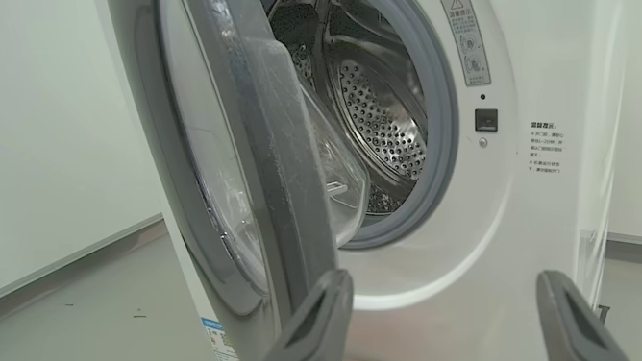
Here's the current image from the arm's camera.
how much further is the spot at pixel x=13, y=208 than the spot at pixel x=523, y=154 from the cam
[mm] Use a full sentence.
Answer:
Subtracting the depth of the spot at pixel x=523, y=154 from that of the spot at pixel x=13, y=208 gives 777 mm.
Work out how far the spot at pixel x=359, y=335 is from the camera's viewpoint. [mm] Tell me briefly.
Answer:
The depth of the spot at pixel x=359, y=335 is 590 mm.
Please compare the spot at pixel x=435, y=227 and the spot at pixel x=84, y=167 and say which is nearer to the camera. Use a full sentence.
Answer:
From the camera's viewpoint, the closer of the spot at pixel x=435, y=227 and the spot at pixel x=84, y=167 is the spot at pixel x=435, y=227.
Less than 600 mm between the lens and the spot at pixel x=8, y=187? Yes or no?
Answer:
No
